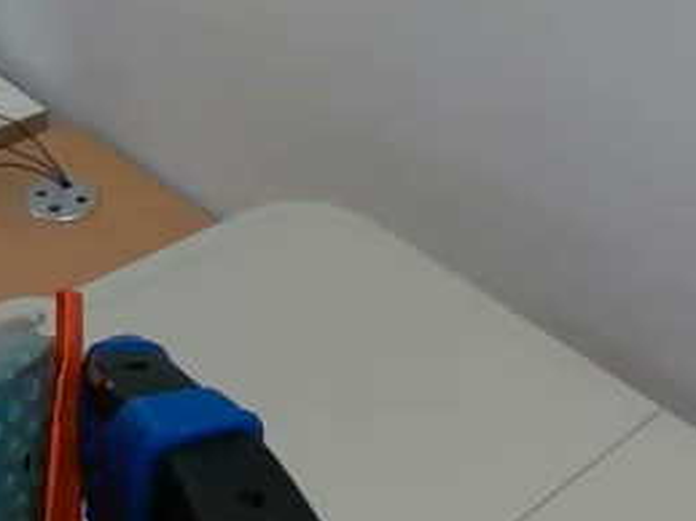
The spot at (x=345, y=151) is at a depth of 892 millimeters.
The spot at (x=536, y=111) is at a depth of 750 millimeters.
The spot at (x=468, y=495) is at a depth of 531 millimeters.
The spot at (x=149, y=98) is at a depth of 1044 millimeters.
The spot at (x=552, y=457) is at a depth of 560 millimeters.
The spot at (x=565, y=84) is at a depth of 727 millimeters.
